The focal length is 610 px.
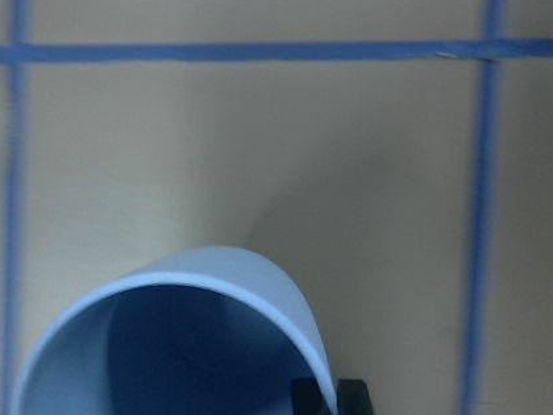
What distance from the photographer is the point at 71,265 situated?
0.297m

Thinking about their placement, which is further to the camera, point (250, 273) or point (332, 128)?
point (332, 128)

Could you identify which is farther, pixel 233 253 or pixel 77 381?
pixel 233 253

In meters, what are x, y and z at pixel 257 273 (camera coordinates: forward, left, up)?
(0.214, 0.007, -0.023)

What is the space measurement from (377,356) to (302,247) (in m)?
0.066

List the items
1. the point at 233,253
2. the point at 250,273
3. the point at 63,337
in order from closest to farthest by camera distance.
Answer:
the point at 63,337 → the point at 250,273 → the point at 233,253

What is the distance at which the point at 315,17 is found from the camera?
291 mm

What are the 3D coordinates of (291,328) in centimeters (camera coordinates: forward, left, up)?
(15.0, -0.4, -3.0)

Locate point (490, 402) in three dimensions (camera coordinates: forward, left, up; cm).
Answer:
(30.5, -10.7, -9.7)

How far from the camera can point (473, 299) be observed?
301mm

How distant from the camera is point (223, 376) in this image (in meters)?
0.269

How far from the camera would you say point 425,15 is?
292mm

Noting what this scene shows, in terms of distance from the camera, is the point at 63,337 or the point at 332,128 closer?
the point at 63,337

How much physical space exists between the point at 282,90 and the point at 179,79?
0.050 metres

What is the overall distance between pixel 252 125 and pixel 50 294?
128mm

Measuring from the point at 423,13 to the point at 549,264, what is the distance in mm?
138

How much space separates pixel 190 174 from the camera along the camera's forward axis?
295mm

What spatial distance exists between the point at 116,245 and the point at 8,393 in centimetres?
9.0

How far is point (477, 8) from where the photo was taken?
0.292m

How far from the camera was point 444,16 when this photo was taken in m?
0.292

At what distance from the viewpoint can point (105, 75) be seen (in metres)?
0.291

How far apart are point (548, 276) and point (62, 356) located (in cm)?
23.3

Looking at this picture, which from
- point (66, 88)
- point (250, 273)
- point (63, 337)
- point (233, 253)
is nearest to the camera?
point (63, 337)
